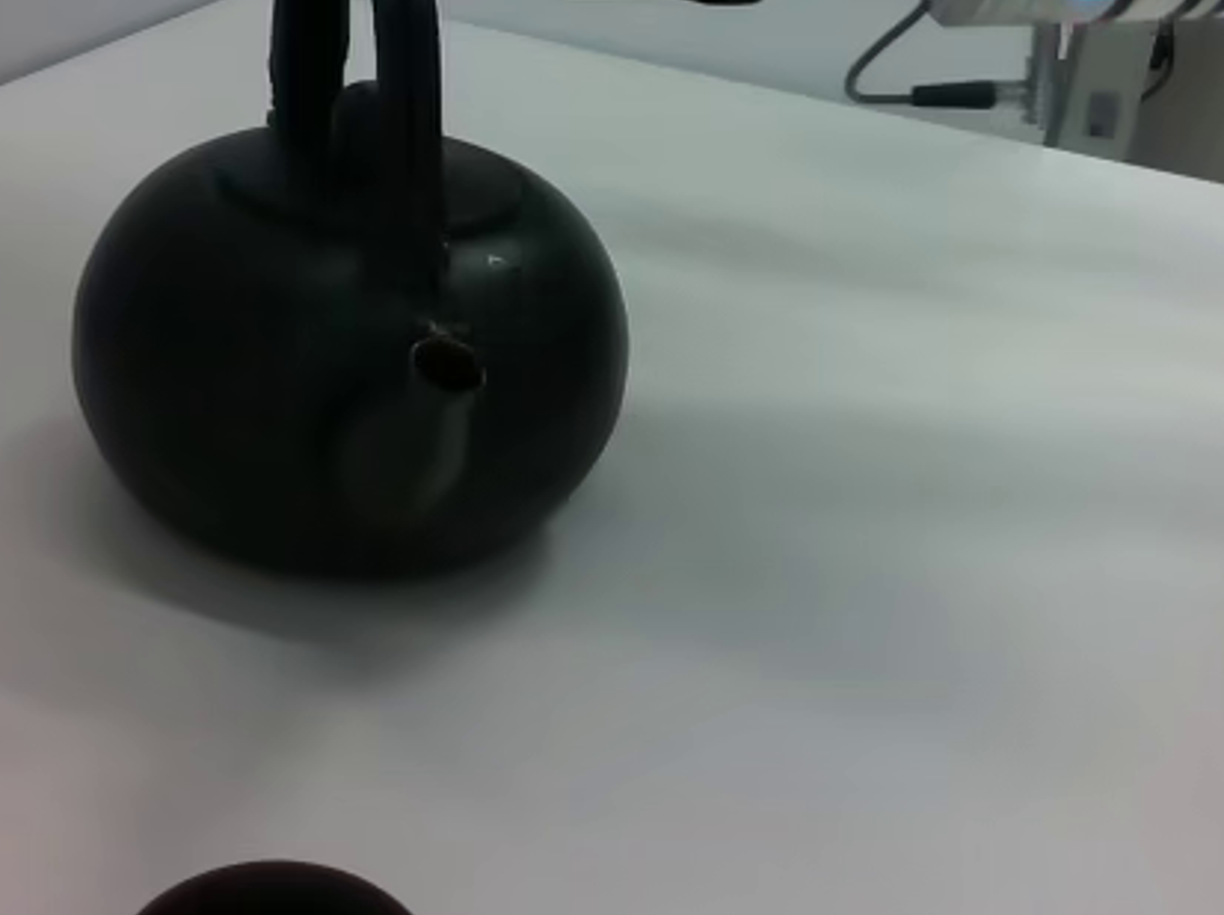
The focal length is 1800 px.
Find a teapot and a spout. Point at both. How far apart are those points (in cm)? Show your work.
Teapot: pixel (354, 327), depth: about 37.4 cm
Spout: pixel (407, 439), depth: about 36.6 cm
Difference in the image plane: about 2.5 cm
Depth difference = 37.4 - 36.6 = 0.8 cm
Straight-line distance = sqrt(difference in the image plane^2 + depth difference^2) = sqrt(2.5^2 + 0.8^2) = 2.6 cm
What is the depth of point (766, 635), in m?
0.421
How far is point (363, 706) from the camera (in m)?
0.378
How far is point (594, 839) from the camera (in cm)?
34.9
